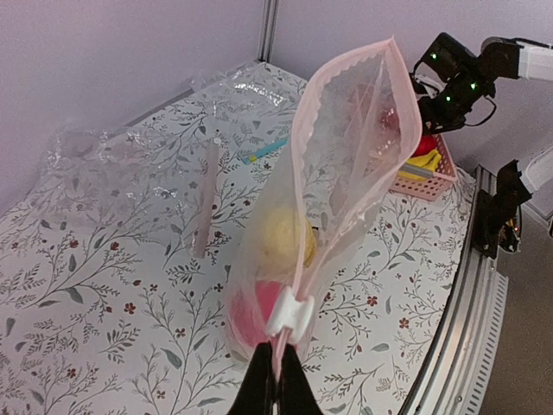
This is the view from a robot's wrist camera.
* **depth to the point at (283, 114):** 66.7 centimetres
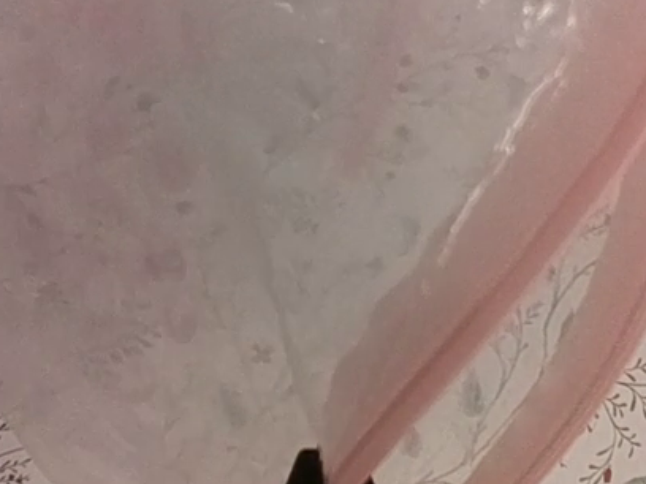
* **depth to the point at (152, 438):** 28.6 centimetres
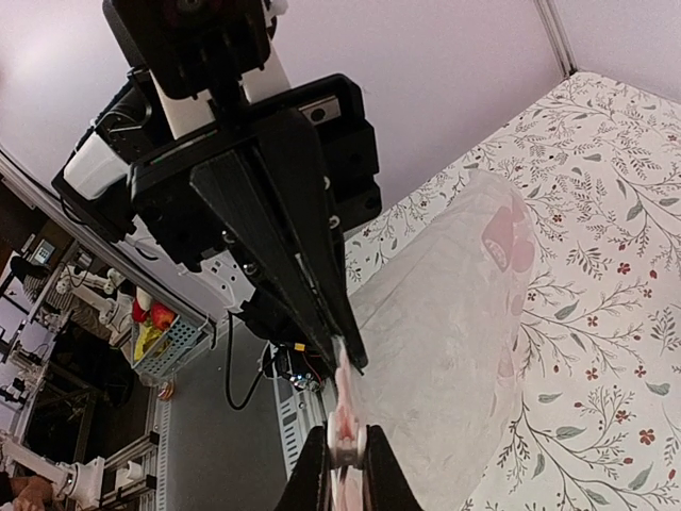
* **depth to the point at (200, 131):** 12.9 centimetres
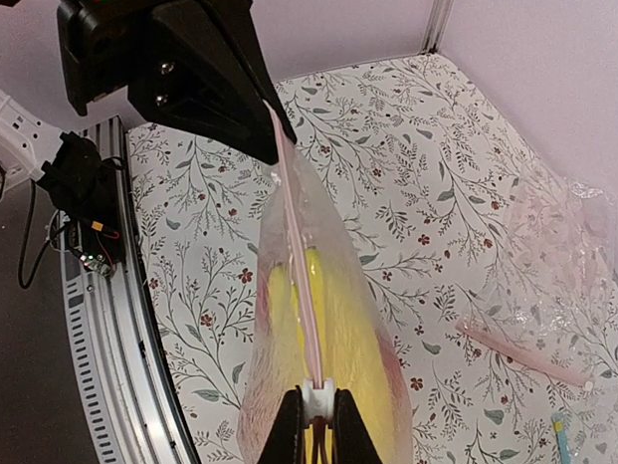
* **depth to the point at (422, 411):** 35.5 centimetres
